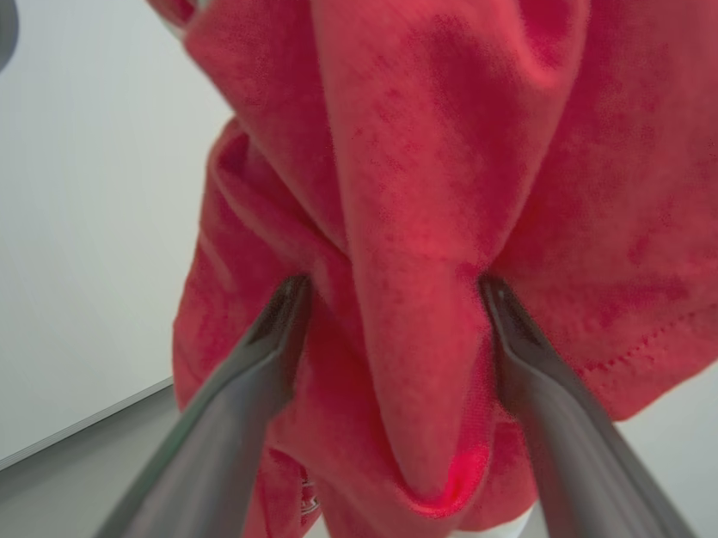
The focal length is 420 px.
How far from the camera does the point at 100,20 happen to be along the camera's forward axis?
479 mm

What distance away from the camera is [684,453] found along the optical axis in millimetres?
552

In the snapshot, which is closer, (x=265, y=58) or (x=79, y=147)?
(x=265, y=58)

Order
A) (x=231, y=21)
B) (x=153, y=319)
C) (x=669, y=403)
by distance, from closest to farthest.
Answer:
(x=231, y=21), (x=669, y=403), (x=153, y=319)

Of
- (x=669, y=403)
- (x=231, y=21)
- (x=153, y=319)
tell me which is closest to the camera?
(x=231, y=21)

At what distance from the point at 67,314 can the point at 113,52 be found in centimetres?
32.5

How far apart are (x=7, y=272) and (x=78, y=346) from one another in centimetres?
14.0

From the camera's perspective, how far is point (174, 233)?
63.8 cm

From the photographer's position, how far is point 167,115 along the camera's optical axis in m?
0.57

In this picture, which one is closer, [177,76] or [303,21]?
[303,21]

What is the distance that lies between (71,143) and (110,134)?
0.149ft

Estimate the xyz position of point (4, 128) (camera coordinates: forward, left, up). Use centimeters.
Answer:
(44.2, 36.5, 14.5)

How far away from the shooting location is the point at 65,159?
0.50 metres

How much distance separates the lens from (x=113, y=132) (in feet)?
1.73

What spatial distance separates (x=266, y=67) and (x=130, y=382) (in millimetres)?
700

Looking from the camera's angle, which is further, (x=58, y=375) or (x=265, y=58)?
(x=58, y=375)

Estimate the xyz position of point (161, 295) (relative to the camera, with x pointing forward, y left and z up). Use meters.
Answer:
(0.655, 0.301, -0.040)

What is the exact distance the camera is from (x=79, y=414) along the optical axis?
1.983ft

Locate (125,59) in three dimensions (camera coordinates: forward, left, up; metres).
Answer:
(0.513, 0.276, 0.248)

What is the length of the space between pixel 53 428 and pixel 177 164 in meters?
0.41

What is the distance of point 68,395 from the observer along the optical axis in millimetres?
582

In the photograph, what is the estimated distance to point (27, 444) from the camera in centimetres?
55.3

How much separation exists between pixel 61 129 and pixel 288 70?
0.53 metres
